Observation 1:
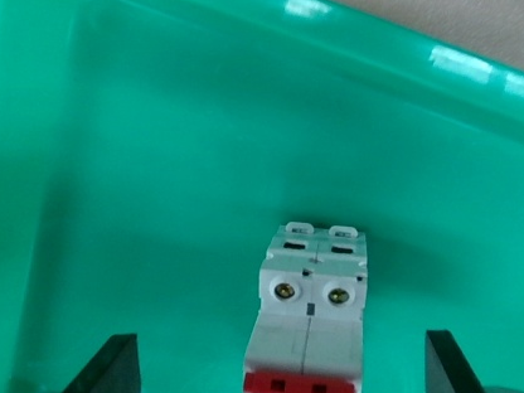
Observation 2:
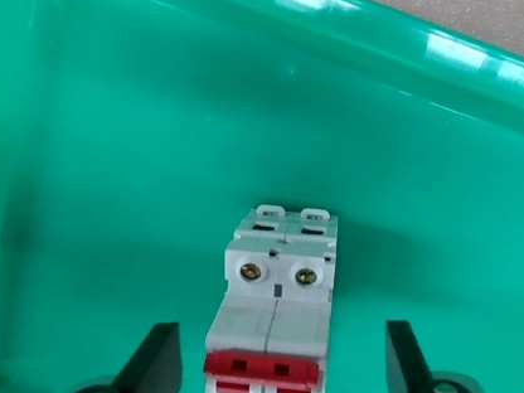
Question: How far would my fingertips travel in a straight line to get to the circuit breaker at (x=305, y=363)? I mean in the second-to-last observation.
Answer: 25 millimetres from the fingertips.

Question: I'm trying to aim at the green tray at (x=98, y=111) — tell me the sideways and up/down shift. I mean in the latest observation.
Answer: 73 millimetres left and 76 millimetres up.

